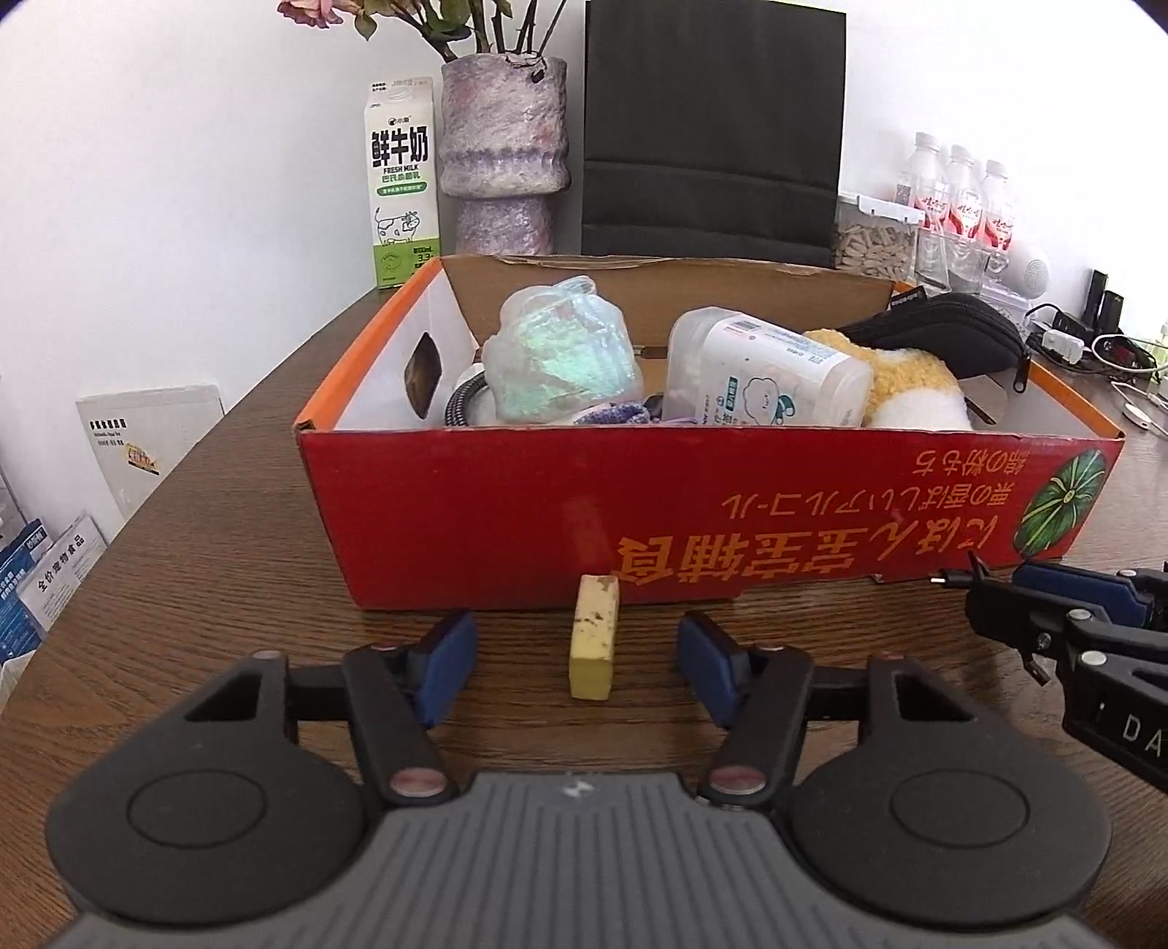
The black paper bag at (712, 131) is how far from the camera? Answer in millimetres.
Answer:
427
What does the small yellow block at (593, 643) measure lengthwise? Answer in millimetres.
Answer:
37
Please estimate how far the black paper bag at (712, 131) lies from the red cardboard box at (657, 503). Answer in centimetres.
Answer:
45.4
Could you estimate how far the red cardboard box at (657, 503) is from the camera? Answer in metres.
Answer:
0.149
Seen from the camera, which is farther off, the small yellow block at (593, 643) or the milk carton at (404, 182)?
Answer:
milk carton
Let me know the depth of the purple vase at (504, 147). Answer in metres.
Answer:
0.429
